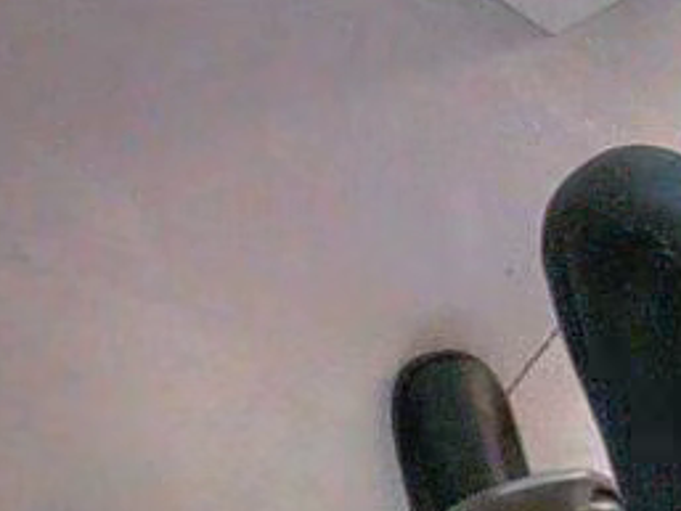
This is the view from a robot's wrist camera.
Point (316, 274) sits sixty-four centimetres from the camera.
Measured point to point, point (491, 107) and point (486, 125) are one centimetre apart.
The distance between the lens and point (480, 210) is sixty-four centimetres.
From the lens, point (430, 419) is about sixty-two centimetres away.
